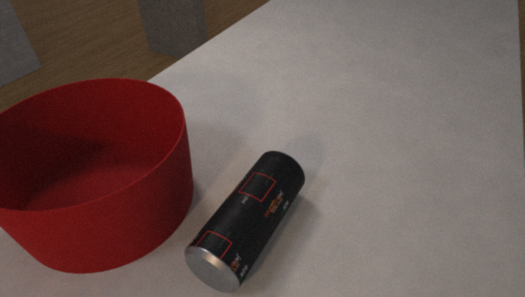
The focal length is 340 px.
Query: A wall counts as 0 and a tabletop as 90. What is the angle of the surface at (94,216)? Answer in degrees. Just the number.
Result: 2
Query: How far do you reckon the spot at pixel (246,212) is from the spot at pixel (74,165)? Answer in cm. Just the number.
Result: 23.3
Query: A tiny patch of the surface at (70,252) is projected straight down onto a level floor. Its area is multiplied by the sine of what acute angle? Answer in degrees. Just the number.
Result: 3
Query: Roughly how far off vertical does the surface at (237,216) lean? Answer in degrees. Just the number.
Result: 86
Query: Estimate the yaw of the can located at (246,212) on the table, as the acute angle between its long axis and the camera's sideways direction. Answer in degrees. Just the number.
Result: 61
